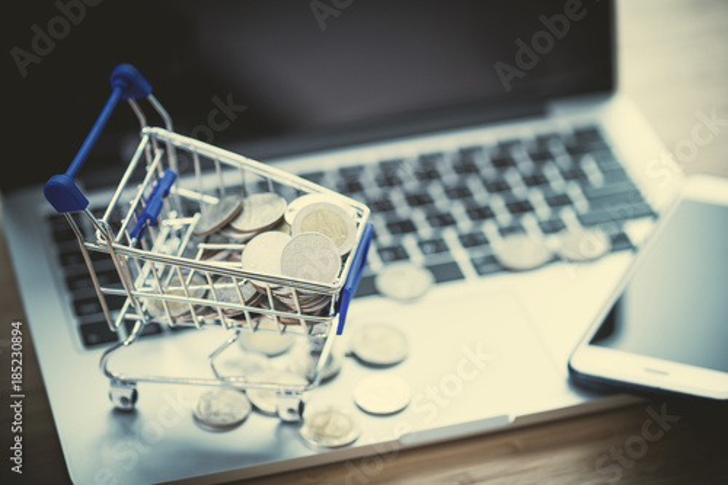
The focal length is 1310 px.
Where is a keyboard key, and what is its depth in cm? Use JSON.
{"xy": [616, 214], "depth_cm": 59.5}
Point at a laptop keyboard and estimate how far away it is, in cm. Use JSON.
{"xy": [438, 210], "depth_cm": 60.3}
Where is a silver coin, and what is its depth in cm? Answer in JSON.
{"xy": [309, 201], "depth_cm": 50.8}
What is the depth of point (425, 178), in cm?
62.3
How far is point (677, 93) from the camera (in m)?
0.687
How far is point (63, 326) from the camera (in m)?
0.554
